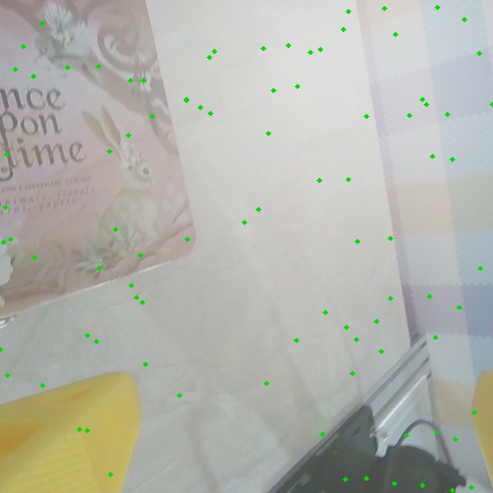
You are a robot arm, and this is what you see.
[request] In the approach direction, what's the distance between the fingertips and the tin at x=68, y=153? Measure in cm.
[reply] 15.4
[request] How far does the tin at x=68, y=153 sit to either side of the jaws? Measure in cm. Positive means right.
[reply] -12.4
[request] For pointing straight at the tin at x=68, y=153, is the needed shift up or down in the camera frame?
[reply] up
